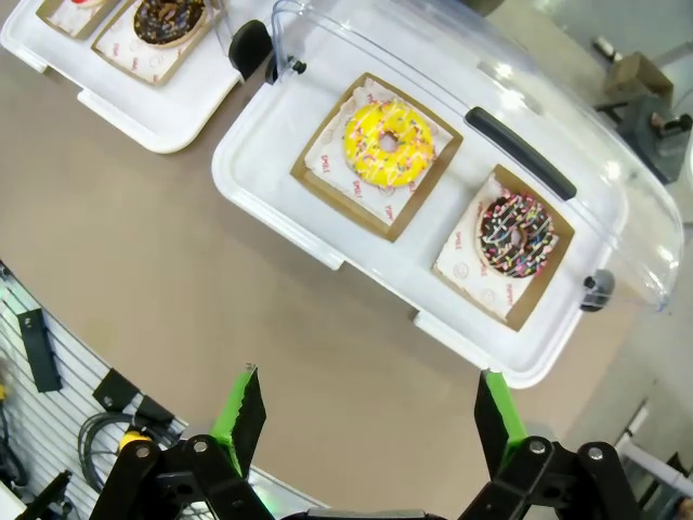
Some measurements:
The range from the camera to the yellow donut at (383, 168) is 39.3 cm.
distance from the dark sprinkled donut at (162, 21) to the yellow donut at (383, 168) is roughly 32.6 cm
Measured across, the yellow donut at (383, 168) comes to 9.4 cm.
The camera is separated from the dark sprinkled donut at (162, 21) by 36.8 cm.
